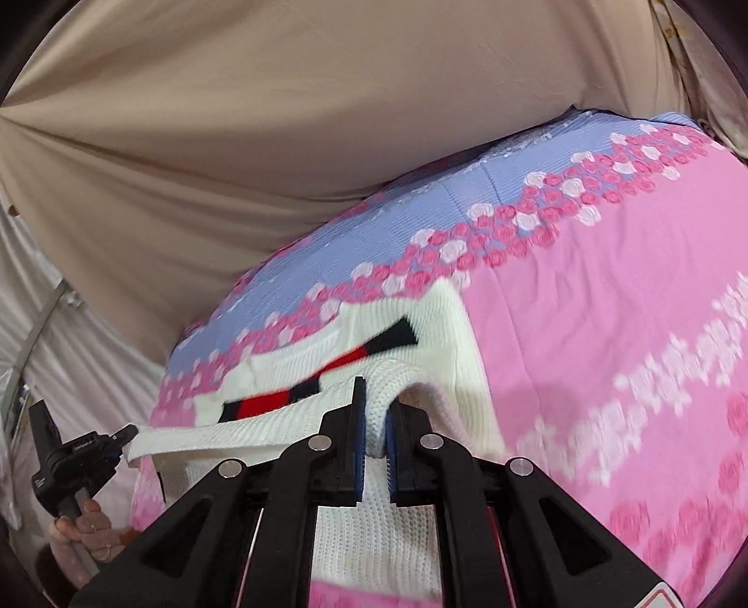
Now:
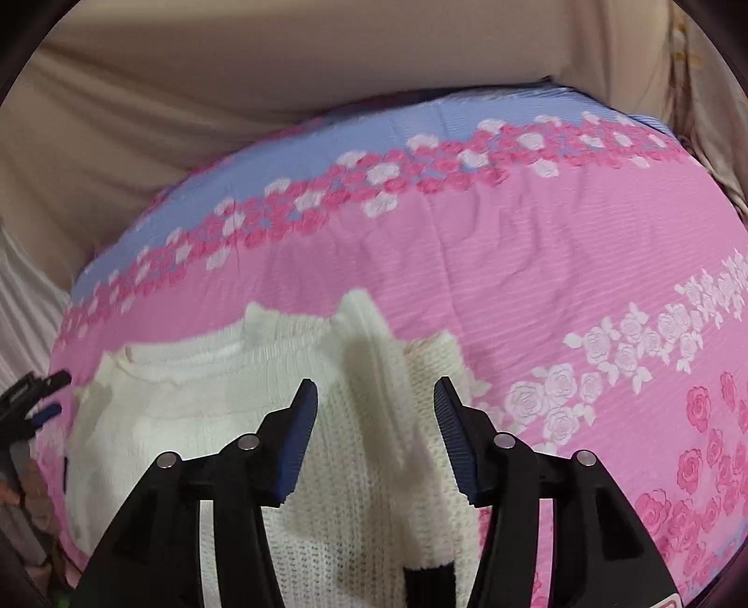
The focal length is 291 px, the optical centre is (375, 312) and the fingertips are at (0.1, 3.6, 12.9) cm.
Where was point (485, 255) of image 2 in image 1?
[547, 318]
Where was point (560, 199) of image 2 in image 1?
[605, 244]
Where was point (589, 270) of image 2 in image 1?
[634, 312]
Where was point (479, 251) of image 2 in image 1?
[542, 315]
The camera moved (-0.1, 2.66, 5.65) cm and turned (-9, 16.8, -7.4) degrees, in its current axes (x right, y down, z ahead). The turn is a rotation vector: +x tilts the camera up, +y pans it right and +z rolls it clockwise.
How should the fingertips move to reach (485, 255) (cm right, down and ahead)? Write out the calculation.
Same point in image 1: (547, 318)
Lens distortion: too large to triangulate
Depth by eye ≈ 21.1 cm
Right of the camera ≈ 8.5 cm
Down from the camera ≈ -4.5 cm
From the fingertips = (right, down, depth) − fingertips = (8.5, -4.5, 21.1) − (0.1, 3.6, 12.9) = (8.4, -8.1, 8.2) cm
Would the fingertips close on that exact spot? no
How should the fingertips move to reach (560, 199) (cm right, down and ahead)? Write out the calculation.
Same point in image 1: (605, 244)
Lens distortion: too large to triangulate
Depth by eye ≈ 22.4 cm
Right of the camera ≈ 18.1 cm
Down from the camera ≈ -11.1 cm
From the fingertips = (right, down, depth) − fingertips = (18.1, -11.1, 22.4) − (0.1, 3.6, 12.9) = (18.0, -14.7, 9.5) cm
Would the fingertips close on that exact spot? no
